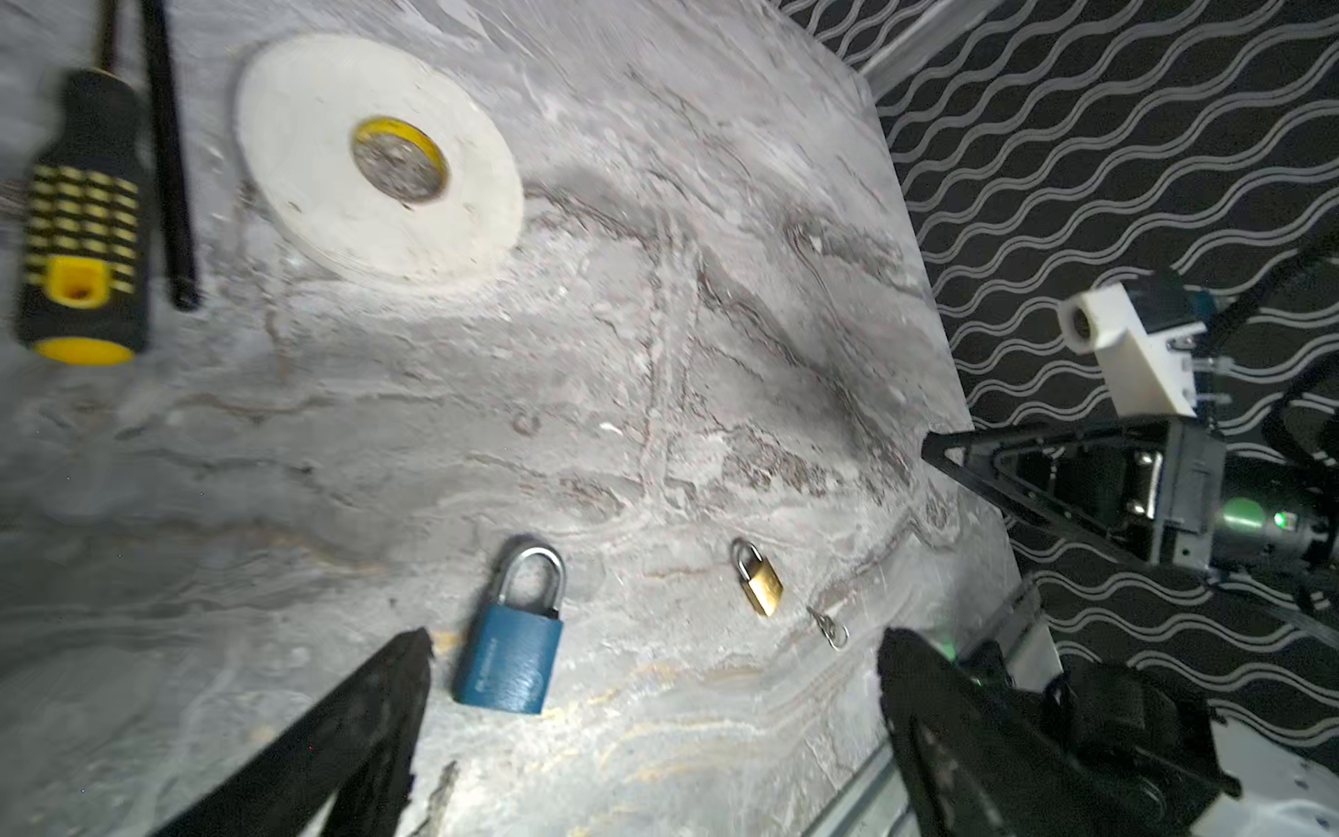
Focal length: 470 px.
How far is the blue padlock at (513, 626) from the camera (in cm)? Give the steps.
Physical span ~ 3.5 cm
Edge pixels: (482, 618), (559, 638)
Span in the image = sqrt((559 - 482)**2 + (638 - 618)**2) = 80 px
Depth = focal length * physical span / span in the image = 470 * 3.5 / 80 = 20.6 cm
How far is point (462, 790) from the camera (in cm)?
18.2
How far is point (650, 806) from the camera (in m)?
0.227
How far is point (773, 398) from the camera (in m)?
0.371
